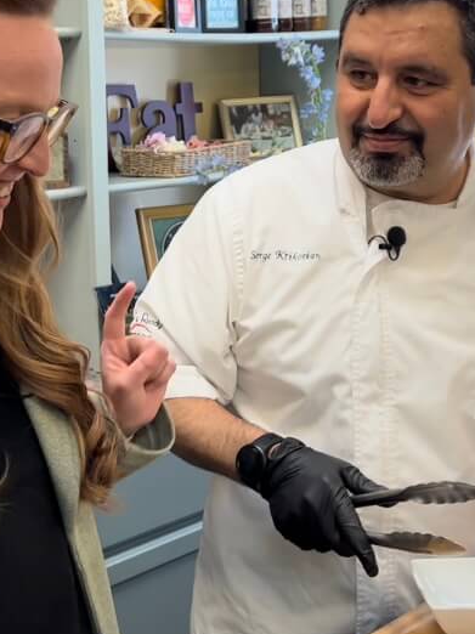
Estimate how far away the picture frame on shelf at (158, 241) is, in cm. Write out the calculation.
Edge pixels: (147, 207), (147, 276)
Physical size: about 17.0 cm
Size in pixels = 276 - 207 = 69 px
Focal length: about 1150 px
Depth = focal length * physical size / size in pixels = 1150 * 17.0 / 69 = 283.3 cm
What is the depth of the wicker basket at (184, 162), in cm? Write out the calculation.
Edge pixels: (119, 165), (251, 157)
Physical size: about 31.2 cm
Size in pixels = sqrt((251 - 119)^2 + (165 - 157)^2) = 132 px
Depth = focal length * physical size / size in pixels = 1150 * 31.2 / 132 = 271.8 cm
